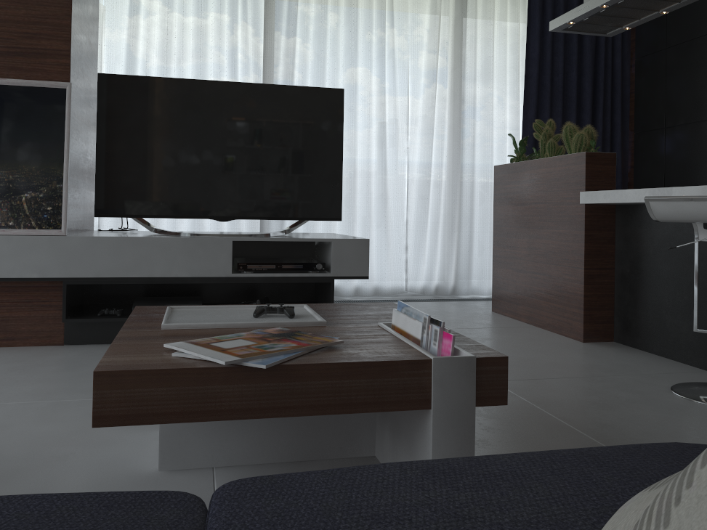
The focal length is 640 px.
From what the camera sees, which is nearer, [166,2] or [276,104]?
[276,104]

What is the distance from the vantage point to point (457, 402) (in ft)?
4.32

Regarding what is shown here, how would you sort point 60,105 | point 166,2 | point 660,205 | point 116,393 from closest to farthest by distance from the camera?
point 116,393
point 660,205
point 60,105
point 166,2

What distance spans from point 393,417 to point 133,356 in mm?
626

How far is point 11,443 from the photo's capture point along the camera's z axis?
1.75 m

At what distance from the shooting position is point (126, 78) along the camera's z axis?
307 cm

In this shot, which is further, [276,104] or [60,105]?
[276,104]

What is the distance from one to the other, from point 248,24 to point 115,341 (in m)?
3.65

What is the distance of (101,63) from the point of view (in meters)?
4.28

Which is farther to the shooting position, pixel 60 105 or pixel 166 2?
pixel 166 2

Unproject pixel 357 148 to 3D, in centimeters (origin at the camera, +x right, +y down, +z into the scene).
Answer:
(3, -87, 475)

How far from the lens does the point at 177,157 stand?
10.4 feet

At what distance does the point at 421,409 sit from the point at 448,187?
378cm

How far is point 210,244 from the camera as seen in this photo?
3.03 m

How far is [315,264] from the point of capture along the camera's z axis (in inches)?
125

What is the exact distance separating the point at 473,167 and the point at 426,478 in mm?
4344

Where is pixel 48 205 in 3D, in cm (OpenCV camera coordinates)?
(-138, -27, 287)

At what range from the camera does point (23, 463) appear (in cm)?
162

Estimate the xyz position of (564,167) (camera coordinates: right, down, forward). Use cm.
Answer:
(113, -52, 341)

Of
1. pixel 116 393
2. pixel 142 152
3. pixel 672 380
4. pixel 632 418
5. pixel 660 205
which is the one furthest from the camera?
pixel 142 152

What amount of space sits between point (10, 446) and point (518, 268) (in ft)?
9.63

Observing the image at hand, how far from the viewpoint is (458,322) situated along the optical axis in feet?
12.5

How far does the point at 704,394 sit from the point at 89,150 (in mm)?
3108
